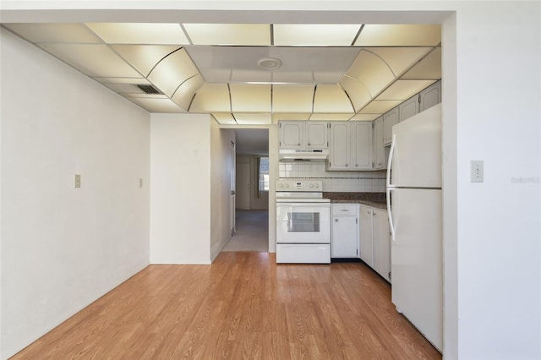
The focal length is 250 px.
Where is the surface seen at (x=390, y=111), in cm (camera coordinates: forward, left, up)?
(353, -168, 95)

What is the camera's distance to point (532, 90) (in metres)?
1.49

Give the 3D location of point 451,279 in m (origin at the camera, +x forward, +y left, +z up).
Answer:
(1.52, -1.09, -0.60)

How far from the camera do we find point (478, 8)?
4.91ft

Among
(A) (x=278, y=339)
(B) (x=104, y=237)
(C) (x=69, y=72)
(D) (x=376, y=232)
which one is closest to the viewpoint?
(A) (x=278, y=339)

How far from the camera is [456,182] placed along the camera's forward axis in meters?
1.48

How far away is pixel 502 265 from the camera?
58.1 inches

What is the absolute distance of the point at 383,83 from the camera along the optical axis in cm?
276

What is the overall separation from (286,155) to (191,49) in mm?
2168

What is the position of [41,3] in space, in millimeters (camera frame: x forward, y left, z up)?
(1465, 1331, 1026)

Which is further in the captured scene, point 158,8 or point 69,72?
point 69,72

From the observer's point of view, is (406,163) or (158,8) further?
(406,163)

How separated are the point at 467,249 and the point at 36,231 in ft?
9.84

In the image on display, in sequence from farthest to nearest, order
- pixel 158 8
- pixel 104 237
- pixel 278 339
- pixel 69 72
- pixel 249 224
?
1. pixel 249 224
2. pixel 104 237
3. pixel 69 72
4. pixel 278 339
5. pixel 158 8

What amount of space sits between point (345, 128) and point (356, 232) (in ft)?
5.54

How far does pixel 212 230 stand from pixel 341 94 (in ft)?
9.16

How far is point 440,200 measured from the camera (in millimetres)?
1720

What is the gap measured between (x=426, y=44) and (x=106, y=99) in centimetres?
316

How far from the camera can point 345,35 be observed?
6.65 feet

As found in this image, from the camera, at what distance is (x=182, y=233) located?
3736mm

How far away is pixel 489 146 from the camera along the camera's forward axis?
148cm

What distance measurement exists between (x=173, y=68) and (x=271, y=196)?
2571 mm
